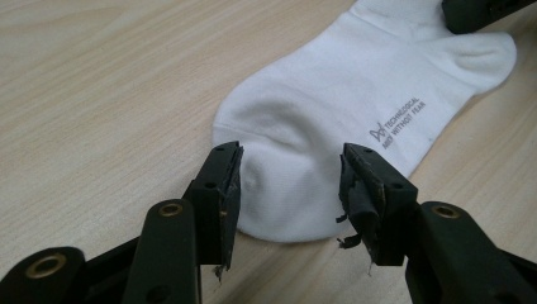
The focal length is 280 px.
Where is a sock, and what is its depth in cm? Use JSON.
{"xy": [371, 88], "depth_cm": 13.1}
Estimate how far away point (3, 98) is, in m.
0.121
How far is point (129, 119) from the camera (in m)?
0.123
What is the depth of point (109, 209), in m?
0.105
